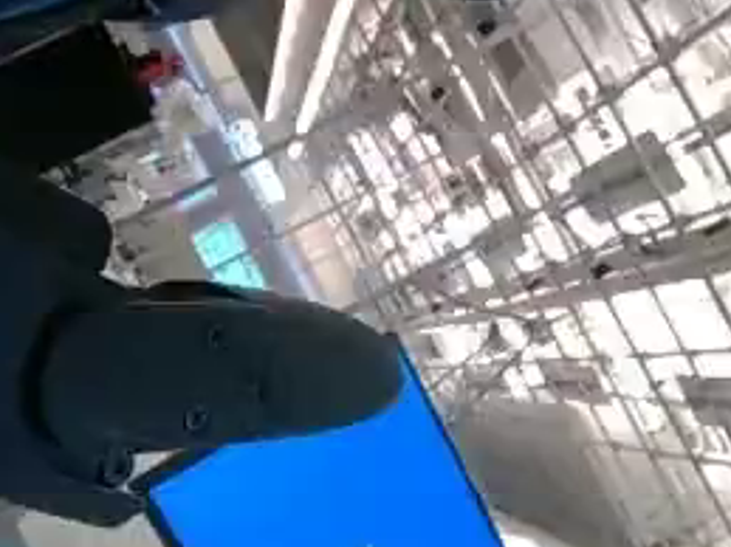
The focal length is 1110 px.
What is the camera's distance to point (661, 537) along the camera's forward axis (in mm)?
6110

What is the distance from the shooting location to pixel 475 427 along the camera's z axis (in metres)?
6.387

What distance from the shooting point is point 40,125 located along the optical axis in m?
1.688

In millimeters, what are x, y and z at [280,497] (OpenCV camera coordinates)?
(-94, 245, 1223)

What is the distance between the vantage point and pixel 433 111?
6.255 meters

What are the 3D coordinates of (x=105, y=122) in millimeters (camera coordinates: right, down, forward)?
(-407, -237, 1714)

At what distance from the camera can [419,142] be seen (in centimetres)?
631.0

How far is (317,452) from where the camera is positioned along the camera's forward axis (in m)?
1.237

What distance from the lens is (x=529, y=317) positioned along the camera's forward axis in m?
6.417

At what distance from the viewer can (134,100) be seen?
1726 millimetres

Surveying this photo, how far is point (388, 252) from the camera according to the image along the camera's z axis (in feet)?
20.808
